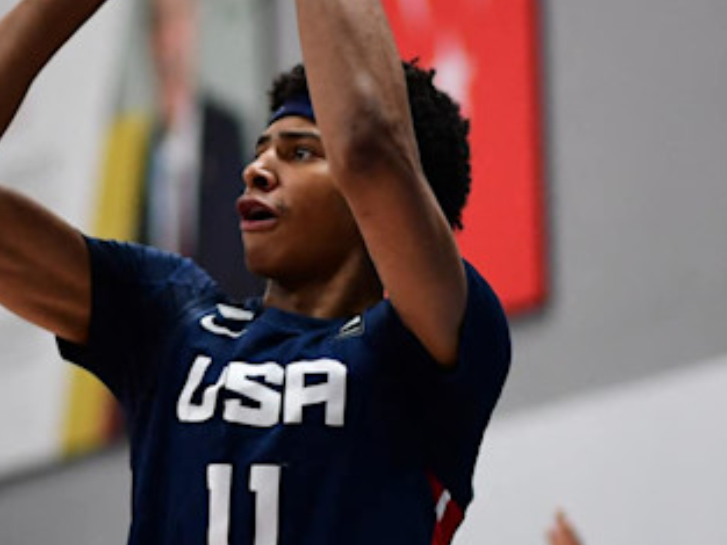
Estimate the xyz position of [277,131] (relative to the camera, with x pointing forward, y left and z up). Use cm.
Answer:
(686, 11, 18)

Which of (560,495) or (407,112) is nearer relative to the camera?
(407,112)

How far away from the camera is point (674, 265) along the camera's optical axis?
17942mm

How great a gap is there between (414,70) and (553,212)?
12.1m

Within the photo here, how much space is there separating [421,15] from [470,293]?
14067mm

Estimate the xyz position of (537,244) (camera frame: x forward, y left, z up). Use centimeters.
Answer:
(1913, -63, 10)

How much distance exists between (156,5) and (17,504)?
3299mm

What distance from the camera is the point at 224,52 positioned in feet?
76.8

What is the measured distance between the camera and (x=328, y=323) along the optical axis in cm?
672

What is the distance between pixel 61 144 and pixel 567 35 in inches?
284

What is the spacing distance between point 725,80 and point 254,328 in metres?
11.0

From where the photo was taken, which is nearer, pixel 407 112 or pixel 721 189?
pixel 407 112

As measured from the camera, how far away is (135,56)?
24.8 meters

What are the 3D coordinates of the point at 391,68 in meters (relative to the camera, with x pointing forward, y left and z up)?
(6.31, -0.03, 0.25)

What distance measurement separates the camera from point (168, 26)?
2430cm

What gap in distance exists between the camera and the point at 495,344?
6461 millimetres

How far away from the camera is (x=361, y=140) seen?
618 cm

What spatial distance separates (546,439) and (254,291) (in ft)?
10.1

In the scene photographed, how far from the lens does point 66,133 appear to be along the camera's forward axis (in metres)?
25.9

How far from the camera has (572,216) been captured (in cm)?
1899
